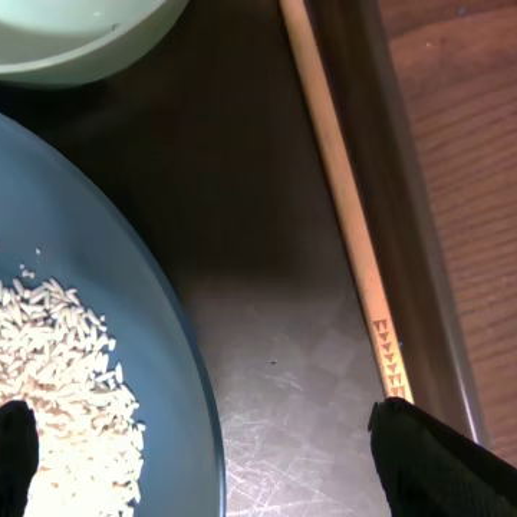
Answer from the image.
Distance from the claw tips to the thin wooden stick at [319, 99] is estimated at 10.6 cm.
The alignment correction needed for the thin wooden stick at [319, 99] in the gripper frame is 3.8 cm to the right and 5.3 cm up.
